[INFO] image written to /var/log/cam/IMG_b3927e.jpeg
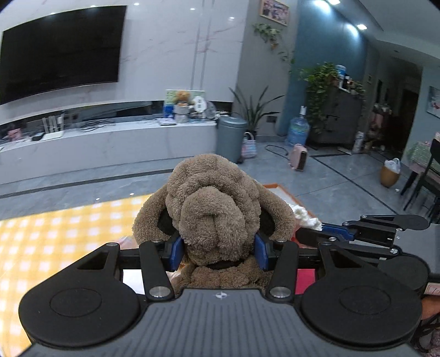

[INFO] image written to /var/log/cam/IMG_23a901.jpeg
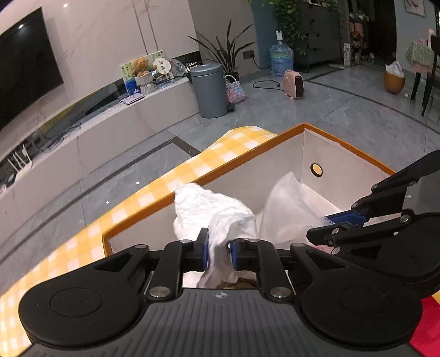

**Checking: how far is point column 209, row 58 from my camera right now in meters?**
In this image, the depth of point column 209, row 58 is roughly 1.59 metres.

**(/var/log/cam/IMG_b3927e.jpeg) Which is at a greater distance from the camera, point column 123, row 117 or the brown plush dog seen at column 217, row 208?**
Of point column 123, row 117 and the brown plush dog seen at column 217, row 208, the more distant from the viewpoint is point column 123, row 117.

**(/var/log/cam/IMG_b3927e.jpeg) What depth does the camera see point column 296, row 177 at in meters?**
From the lens, point column 296, row 177 is about 1.70 metres away.

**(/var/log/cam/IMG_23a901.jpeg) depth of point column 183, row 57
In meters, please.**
The distance between the camera and point column 183, row 57 comes out to 1.45 metres.

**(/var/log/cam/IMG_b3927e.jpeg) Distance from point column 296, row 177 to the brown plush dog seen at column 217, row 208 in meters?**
The distance from the brown plush dog seen at column 217, row 208 to point column 296, row 177 is 1.71 metres.

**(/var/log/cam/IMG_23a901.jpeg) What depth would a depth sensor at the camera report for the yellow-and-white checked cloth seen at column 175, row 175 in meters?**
The estimated depth of the yellow-and-white checked cloth seen at column 175, row 175 from the camera is 0.38 metres.

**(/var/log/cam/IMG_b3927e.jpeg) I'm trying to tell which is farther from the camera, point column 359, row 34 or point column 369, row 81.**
Comparing point column 359, row 34 with point column 369, row 81, the object at greater depth is point column 369, row 81.

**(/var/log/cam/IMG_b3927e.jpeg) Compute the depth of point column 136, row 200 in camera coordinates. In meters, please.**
From where the picture was taken, point column 136, row 200 is about 0.53 metres away.

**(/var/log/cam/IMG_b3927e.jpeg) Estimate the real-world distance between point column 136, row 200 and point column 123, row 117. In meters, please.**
The estimated distance from point column 123, row 117 to point column 136, row 200 is 1.33 metres.

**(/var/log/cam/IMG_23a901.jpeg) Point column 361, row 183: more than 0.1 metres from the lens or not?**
yes

